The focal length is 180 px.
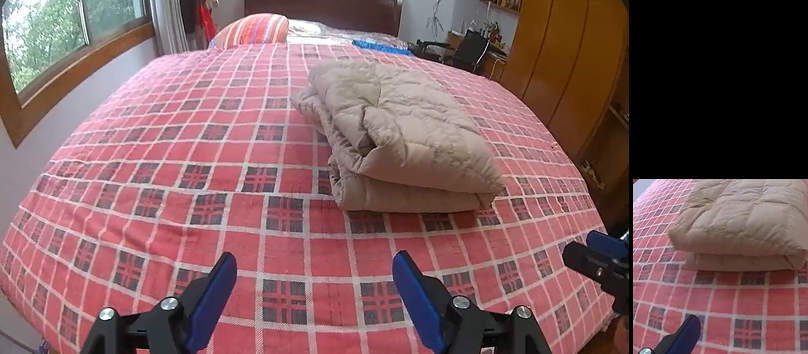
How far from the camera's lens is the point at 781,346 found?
0.202 metres

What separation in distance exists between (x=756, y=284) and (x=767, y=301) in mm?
35

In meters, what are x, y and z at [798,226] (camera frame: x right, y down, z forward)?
(0.104, -0.056, 0.217)

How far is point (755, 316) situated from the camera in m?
0.242

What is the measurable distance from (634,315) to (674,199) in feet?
1.485

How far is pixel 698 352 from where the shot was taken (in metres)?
0.242

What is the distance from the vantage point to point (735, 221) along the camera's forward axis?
236mm

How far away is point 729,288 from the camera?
0.941 ft

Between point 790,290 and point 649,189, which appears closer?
point 790,290

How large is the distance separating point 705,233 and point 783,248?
0.111 m

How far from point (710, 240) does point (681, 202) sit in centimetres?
39.8

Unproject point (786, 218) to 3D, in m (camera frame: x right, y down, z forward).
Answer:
(0.086, -0.066, 0.218)

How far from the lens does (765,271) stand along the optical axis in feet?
0.912

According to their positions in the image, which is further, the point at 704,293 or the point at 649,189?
the point at 649,189

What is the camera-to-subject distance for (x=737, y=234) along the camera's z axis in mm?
231

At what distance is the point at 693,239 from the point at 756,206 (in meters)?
0.106

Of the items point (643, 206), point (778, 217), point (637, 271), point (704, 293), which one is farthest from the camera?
point (643, 206)

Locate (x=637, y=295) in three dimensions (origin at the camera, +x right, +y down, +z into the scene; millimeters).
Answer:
(-197, 63, 372)

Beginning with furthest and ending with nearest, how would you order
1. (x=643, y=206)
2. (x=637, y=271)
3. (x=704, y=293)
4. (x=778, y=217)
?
1. (x=643, y=206)
2. (x=637, y=271)
3. (x=704, y=293)
4. (x=778, y=217)

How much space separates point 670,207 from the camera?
587mm

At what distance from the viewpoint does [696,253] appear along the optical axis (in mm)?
307

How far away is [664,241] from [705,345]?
0.298 meters

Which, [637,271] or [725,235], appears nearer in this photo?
[725,235]
